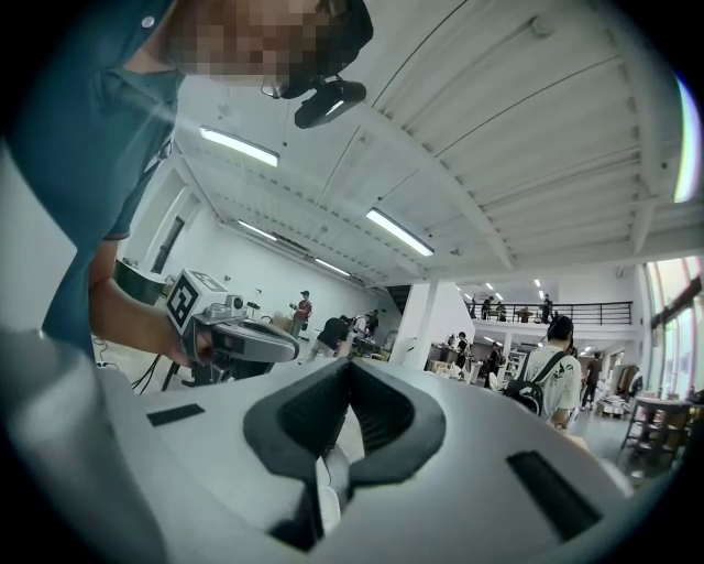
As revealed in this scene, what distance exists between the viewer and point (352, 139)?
1351mm

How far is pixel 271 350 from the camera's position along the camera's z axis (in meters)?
0.210

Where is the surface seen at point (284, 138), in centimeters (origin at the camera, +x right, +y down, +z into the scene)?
(-80.1, -162.9, 147.7)

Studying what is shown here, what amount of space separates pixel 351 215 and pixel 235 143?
1.923 m

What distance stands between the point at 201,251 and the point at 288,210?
3.201 meters

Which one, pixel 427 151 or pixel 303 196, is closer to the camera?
pixel 427 151

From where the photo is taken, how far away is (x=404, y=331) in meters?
3.924

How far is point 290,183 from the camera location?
229.9cm

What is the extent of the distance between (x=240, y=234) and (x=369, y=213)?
13.748 feet

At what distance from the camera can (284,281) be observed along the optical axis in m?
4.588

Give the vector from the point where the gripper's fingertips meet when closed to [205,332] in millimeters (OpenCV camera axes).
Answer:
(-197, 18, 70)

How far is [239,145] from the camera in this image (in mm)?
1326

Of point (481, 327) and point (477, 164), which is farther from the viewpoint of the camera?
point (481, 327)

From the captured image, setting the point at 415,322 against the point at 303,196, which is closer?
the point at 303,196

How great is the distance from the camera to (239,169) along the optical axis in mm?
2164

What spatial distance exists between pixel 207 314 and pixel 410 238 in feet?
7.346

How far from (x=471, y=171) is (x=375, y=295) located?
4.275 meters

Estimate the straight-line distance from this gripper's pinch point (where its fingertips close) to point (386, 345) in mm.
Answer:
4962

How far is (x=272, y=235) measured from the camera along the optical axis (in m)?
4.332

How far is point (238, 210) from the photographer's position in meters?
3.590

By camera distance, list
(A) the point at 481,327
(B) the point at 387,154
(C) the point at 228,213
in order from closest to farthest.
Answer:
(B) the point at 387,154, (C) the point at 228,213, (A) the point at 481,327

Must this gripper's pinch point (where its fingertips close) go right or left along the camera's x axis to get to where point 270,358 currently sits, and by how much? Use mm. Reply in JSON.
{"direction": "left", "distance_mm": 113}

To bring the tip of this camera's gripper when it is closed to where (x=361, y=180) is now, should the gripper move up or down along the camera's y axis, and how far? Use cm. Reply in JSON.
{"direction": "up", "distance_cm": 128.2}

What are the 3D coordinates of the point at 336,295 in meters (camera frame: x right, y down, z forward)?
(-0.542, 0.456, 4.903)

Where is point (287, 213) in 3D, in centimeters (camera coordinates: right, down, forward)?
(-143.0, -144.4, 328.6)

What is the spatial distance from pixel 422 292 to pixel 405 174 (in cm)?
316.9

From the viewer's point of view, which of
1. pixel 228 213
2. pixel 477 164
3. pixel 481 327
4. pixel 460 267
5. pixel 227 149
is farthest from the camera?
pixel 481 327
